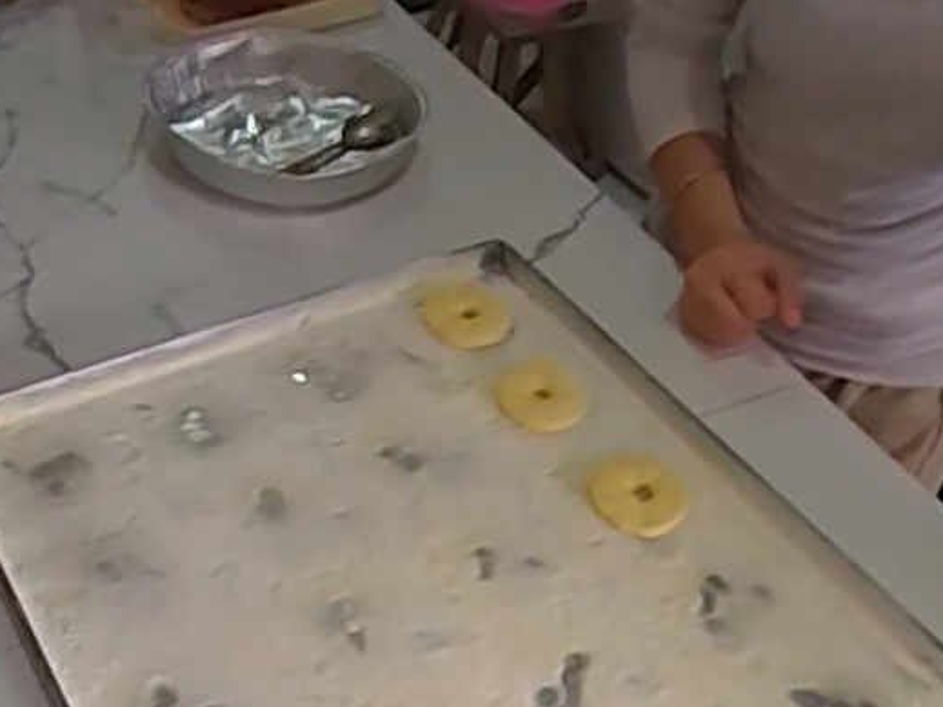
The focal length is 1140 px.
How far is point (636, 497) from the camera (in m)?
0.683
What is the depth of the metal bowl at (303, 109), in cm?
93.1
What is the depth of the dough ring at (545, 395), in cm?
73.8
